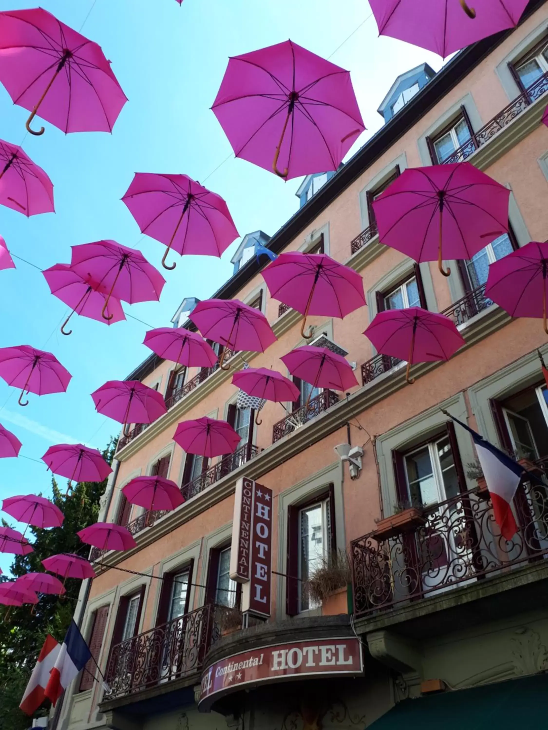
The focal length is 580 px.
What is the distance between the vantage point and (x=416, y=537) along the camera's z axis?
792cm

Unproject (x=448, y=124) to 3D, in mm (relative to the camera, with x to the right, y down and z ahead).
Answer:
(3910, -5385, 12938)

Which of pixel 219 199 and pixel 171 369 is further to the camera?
pixel 171 369

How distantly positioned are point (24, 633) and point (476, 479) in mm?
20883

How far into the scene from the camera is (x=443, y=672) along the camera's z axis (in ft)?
23.9

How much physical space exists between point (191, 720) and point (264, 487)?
472cm

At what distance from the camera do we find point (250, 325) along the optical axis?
10648 mm

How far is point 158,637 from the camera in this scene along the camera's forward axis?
12172 mm

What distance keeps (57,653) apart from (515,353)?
11657mm

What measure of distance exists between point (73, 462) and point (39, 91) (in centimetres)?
897

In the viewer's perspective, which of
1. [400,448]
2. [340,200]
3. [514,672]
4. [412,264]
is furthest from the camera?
[340,200]

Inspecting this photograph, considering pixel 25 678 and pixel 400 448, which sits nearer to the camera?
pixel 400 448

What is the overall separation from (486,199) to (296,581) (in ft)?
23.3

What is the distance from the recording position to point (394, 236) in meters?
7.95

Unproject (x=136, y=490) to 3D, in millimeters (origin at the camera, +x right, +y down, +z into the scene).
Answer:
(-3159, 2886, 13258)

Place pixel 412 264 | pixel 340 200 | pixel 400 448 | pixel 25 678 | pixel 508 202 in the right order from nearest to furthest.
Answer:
pixel 508 202, pixel 400 448, pixel 412 264, pixel 340 200, pixel 25 678

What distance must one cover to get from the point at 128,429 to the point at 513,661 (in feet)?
56.2

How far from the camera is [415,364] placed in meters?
9.88

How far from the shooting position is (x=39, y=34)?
6.84m

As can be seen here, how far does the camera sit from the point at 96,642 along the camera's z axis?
52.0 feet

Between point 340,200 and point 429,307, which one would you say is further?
point 340,200

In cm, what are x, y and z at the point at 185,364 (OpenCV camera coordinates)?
(-172, -1, 1131)

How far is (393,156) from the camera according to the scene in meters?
14.1
